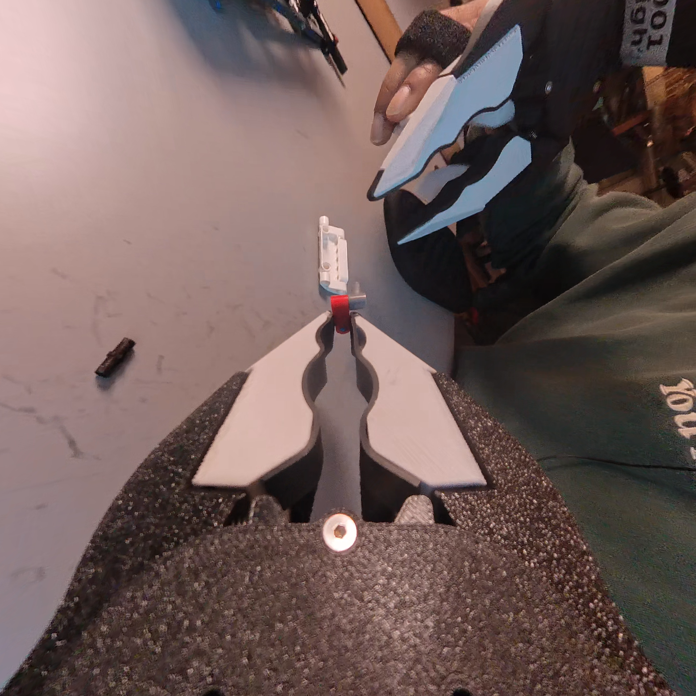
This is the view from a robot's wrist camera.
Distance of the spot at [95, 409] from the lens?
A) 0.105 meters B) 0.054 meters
A)
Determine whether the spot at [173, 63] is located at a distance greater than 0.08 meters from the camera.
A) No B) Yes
B)
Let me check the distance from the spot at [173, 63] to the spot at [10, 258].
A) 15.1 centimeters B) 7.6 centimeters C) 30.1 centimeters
A)
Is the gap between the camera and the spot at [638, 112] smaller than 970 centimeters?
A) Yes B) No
A)
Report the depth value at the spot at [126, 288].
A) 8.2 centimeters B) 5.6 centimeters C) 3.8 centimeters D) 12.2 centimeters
D)
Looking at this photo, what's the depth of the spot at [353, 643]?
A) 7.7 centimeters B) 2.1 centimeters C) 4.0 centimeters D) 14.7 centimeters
C)
